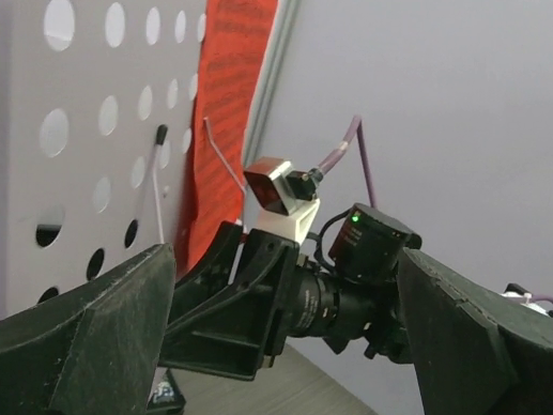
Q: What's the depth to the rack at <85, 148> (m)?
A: 0.233 m
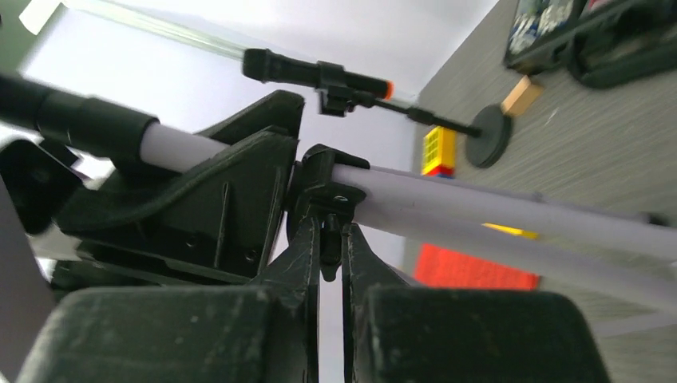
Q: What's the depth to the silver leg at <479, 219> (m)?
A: 0.154 m
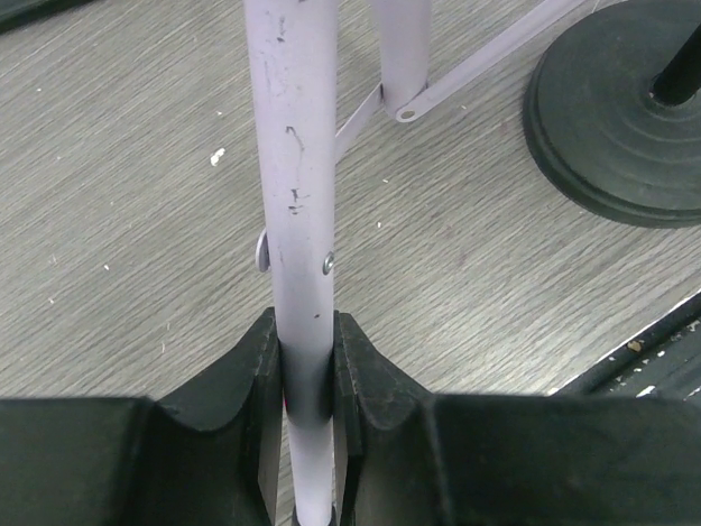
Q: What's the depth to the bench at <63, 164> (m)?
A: 0.267 m
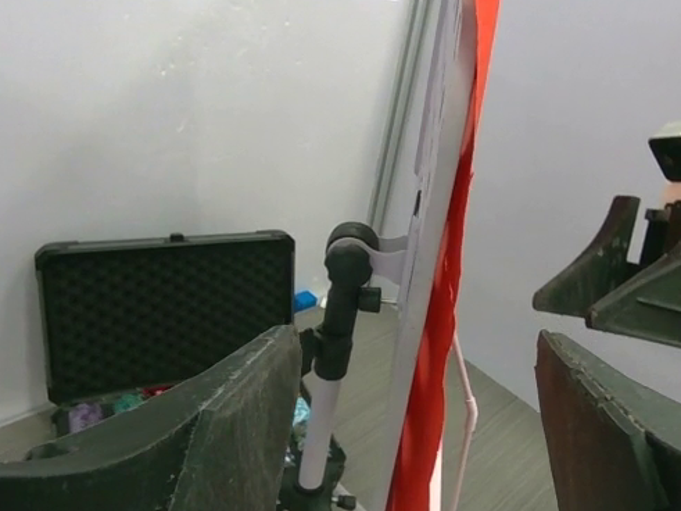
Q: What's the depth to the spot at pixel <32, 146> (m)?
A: 0.750 m
